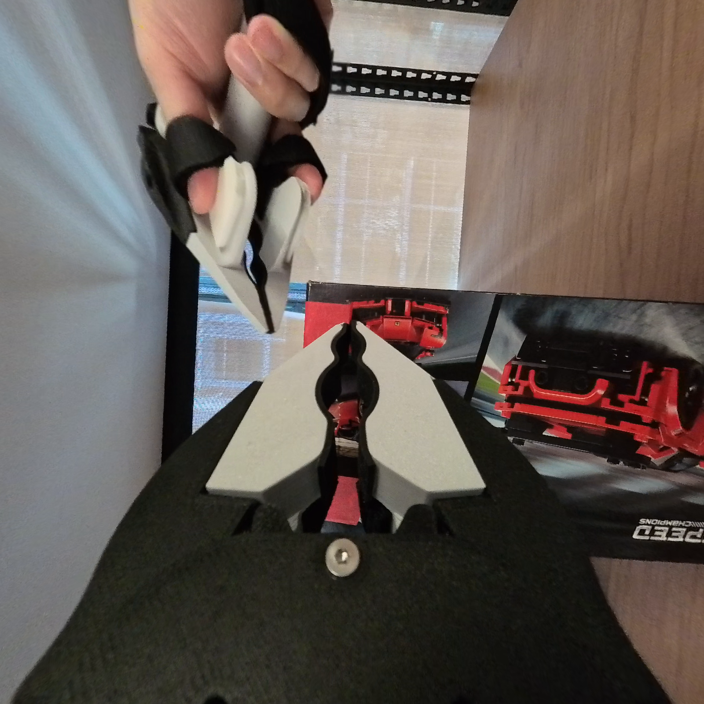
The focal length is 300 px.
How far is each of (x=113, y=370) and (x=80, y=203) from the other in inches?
9.29

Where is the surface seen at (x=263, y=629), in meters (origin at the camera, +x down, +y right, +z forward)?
(0.040, -0.013, 0.043)

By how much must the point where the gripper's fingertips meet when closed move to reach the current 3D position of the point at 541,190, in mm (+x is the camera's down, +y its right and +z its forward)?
(-193, 244, 227)

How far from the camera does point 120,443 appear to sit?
1.597ft

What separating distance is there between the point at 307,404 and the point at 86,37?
61.3 centimetres

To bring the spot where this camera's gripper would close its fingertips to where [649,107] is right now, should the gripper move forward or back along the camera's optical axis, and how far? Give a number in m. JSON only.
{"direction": "forward", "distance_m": 0.094}

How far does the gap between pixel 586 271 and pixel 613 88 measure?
169 mm

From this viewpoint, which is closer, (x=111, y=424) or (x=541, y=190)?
(x=541, y=190)

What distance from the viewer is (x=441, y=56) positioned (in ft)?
1.974

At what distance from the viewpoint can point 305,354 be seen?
0.109 meters

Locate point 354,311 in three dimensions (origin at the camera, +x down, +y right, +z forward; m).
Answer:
(-0.022, 0.001, 0.159)

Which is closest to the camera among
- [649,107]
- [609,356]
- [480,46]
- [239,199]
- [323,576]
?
[323,576]

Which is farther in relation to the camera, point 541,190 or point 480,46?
point 480,46

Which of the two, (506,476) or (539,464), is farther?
(539,464)

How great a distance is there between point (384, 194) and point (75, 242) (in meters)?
0.529

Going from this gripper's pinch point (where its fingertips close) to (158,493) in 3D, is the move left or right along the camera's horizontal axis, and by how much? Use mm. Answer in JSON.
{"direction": "left", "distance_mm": 41}

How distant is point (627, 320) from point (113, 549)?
0.732 ft

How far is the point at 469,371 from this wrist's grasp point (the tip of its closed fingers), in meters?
0.068

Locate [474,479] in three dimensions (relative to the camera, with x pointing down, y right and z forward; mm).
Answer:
(29, 27, 66)

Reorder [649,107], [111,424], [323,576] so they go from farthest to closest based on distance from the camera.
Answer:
1. [111,424]
2. [649,107]
3. [323,576]

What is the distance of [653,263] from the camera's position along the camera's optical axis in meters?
0.237

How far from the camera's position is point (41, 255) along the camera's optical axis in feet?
1.118

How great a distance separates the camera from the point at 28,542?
342 mm

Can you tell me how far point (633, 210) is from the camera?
0.840 feet

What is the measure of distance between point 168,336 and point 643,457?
27.51 inches

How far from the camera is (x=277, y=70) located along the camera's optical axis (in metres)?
0.132

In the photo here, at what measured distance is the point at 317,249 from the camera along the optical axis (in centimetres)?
62.8
